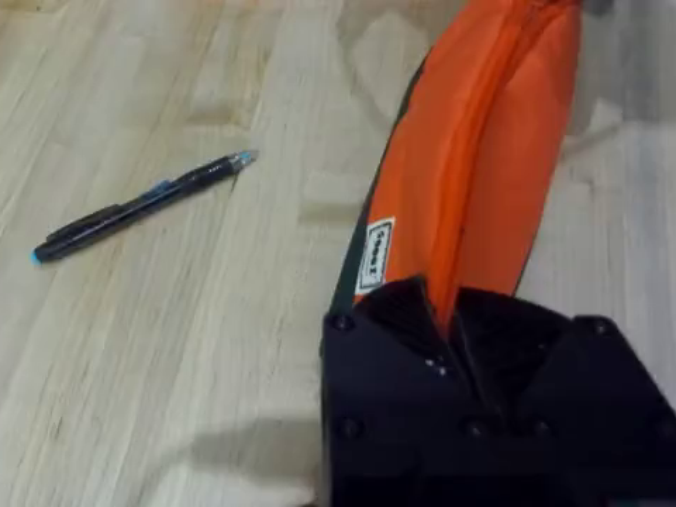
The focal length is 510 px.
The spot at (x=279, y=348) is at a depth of twenty-seven centimetres.
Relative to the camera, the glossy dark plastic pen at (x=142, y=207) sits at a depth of thirty-one centimetres.
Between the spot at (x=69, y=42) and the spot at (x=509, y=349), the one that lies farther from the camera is the spot at (x=69, y=42).
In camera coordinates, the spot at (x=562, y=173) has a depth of thirty-one centimetres.
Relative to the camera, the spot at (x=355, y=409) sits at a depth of twelve centimetres.
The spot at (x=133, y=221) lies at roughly thirty-one centimetres from the camera.
